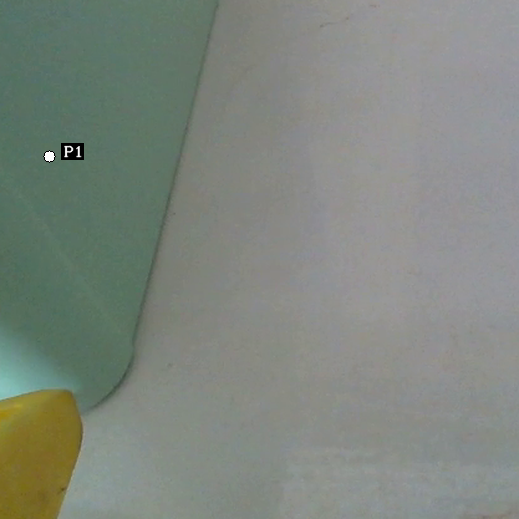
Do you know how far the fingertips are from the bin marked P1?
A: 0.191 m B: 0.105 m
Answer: B
